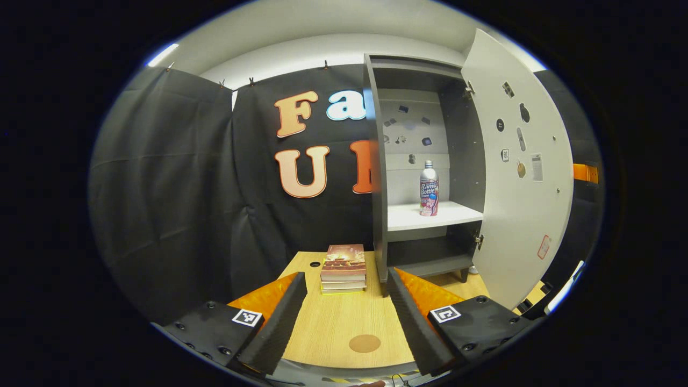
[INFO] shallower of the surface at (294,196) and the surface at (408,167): The surface at (408,167).
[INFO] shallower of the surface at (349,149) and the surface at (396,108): The surface at (396,108).
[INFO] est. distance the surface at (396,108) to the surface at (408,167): 33.2 centimeters.
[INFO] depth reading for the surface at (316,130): 95.5 centimeters.
